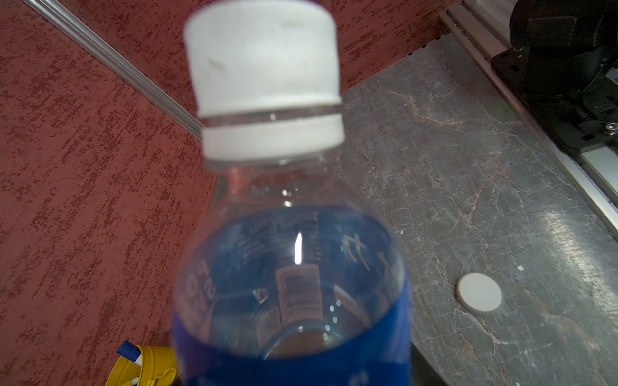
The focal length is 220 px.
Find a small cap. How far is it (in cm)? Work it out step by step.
Position in the image: (479, 294)
Edges: (473, 312), (486, 275)
Size in the image = sqrt((486 - 473)^2 + (312 - 275)^2) = 39 px
Real size: about 4.0 cm
Depth = focal length * real size / size in the image = 220 * 4.0 / 39 = 22.6 cm
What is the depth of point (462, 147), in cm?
33.1
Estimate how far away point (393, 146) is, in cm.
40.1
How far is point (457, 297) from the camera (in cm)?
25.0
